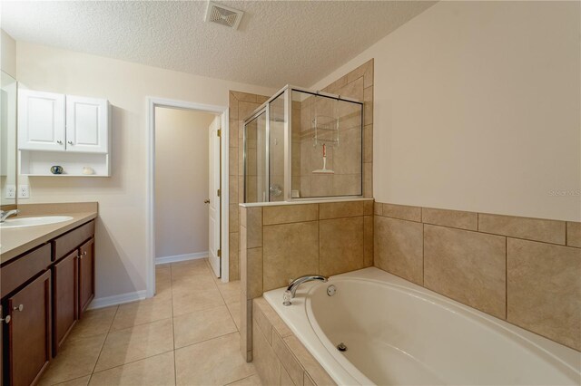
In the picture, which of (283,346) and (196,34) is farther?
(196,34)

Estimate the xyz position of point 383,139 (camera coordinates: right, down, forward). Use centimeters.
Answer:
(74, -43, 188)

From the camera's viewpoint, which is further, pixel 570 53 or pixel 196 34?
pixel 196 34

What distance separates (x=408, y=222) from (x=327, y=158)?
879 millimetres

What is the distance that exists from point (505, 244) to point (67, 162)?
3225 mm

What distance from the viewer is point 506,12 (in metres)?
1.19

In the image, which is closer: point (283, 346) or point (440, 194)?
point (283, 346)

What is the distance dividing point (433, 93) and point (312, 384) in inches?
67.8

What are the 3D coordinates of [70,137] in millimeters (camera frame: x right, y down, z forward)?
(-1823, -462, 1947)

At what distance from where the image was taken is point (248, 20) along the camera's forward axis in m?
1.69

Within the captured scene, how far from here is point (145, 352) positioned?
5.29 ft

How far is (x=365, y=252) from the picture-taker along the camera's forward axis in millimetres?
1924

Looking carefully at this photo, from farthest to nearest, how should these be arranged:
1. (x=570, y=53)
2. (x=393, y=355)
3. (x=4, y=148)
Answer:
(x=4, y=148), (x=393, y=355), (x=570, y=53)

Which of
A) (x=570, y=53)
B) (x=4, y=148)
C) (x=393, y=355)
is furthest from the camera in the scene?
(x=4, y=148)

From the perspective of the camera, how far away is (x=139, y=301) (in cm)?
231

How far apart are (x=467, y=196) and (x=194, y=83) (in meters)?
2.65

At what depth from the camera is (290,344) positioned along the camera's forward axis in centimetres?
105

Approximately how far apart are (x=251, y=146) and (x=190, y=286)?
1.71 meters

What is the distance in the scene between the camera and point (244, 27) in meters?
1.77

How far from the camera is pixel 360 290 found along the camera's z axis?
1.65m

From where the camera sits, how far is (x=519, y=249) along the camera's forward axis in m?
1.15

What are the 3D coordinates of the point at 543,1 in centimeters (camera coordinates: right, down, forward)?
(115, -88, 107)

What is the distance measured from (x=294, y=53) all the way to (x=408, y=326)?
2.32 m
